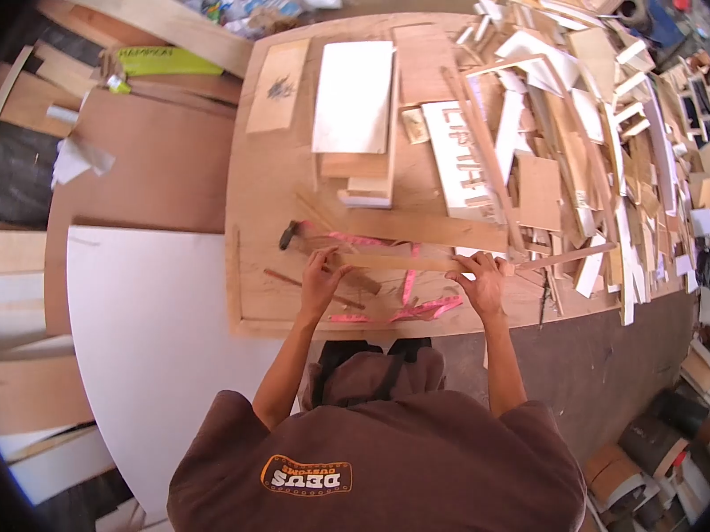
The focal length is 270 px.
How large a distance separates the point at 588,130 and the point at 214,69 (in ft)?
6.001

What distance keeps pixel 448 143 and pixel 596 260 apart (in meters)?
0.557

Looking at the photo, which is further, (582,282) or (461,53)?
(461,53)

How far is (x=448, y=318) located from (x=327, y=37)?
1068 millimetres

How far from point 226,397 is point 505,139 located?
857mm

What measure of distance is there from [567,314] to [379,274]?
1.932 feet

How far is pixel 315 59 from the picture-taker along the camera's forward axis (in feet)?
2.466

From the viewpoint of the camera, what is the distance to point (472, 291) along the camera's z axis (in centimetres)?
51.0

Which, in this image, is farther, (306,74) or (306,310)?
(306,74)

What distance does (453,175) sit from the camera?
66.6 cm

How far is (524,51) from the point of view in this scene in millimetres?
528

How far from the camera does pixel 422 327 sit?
2.243 ft

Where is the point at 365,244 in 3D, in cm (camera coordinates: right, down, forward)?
(2.9, -5.8, 72.4)

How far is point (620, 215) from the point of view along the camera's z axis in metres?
0.535

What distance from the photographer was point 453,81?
64.6 centimetres

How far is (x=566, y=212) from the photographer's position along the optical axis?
1.865 ft

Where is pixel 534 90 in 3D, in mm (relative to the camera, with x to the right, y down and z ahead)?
(578, -573, 604)

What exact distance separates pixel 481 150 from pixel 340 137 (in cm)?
39.4

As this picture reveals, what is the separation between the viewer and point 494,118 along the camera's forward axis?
66.4 cm

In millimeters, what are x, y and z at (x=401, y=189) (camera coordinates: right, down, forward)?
(125, -204, 702)

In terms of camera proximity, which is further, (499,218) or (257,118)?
(257,118)
